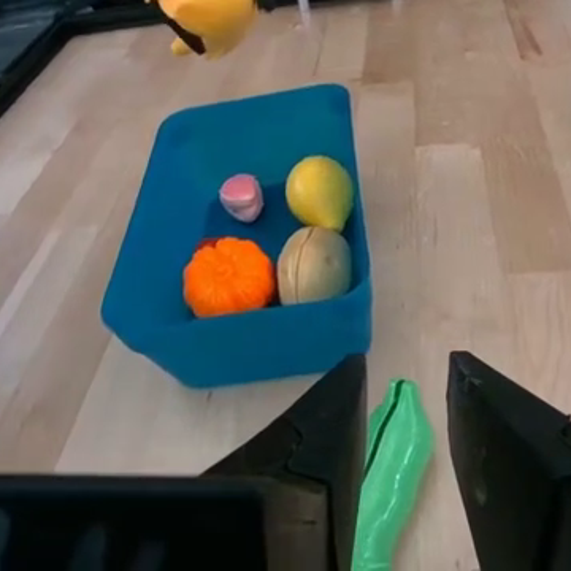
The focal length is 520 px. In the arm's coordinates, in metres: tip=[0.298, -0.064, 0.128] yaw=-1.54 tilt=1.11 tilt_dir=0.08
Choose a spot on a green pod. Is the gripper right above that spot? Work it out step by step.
Green pod: pixel (394, 460)
Spot straight below the gripper: (412, 565)
Offset right in the picture: about -0.004 m
Offset up in the picture: about 0.030 m
Picture right, in the arm's axes = (cos(yaw), sin(yaw)) = (cos(-1.54), sin(-1.54)) = (0.031, -1.000)
Picture up, in the arm's axes = (-sin(yaw), cos(yaw)) = (1.000, 0.031)
Move = offset right * picture right + offset up * picture up = -0.004 * (0.031, -1.000) + 0.030 * (1.000, 0.031) = (0.030, 0.005) m
New position = tip + move = (0.298, -0.064) + (0.030, 0.005) = (0.328, -0.059) m
Distance to move = sqrt(0.030^2 + 0.005^2) = 0.030 m
Lined up (within 0.02 m)? 0.030 >= 0.02, so no
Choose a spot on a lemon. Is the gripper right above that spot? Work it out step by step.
Lemon: pixel (319, 189)
Spot straight below the gripper: (412, 565)
Offset right in the picture: about -0.038 m
Offset up in the picture: about 0.198 m
Picture right, in the arm's axes = (cos(yaw), sin(yaw)) = (cos(-1.54), sin(-1.54)) = (0.031, -1.000)
Picture up, in the arm's axes = (-sin(yaw), cos(yaw)) = (1.000, 0.031)
Move = offset right * picture right + offset up * picture up = -0.038 * (0.031, -1.000) + 0.198 * (1.000, 0.031) = (0.197, 0.044) m
New position = tip + move = (0.298, -0.064) + (0.197, 0.044) = (0.495, -0.020) m
Distance to move = sqrt(0.197^2 + 0.044^2) = 0.202 m
Lined up (within 0.02 m)? 0.202 >= 0.02, so no
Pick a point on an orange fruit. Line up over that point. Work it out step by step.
Orange fruit: pixel (230, 273)
Spot straight below the gripper: (412, 565)
Offset right in the picture: about -0.085 m
Offset up in the picture: about 0.136 m
Picture right, in the arm's axes = (cos(yaw), sin(yaw)) = (cos(-1.54), sin(-1.54)) = (0.031, -1.000)
Picture up, in the arm's axes = (-sin(yaw), cos(yaw)) = (1.000, 0.031)
Move = offset right * picture right + offset up * picture up = -0.085 * (0.031, -1.000) + 0.136 * (1.000, 0.031) = (0.133, 0.089) m
New position = tip + move = (0.298, -0.064) + (0.133, 0.089) = (0.431, 0.025) m
Distance to move = sqrt(0.133^2 + 0.089^2) = 0.160 m
Lined up before the move (within 0.02 m)? 0.160 >= 0.02, so no
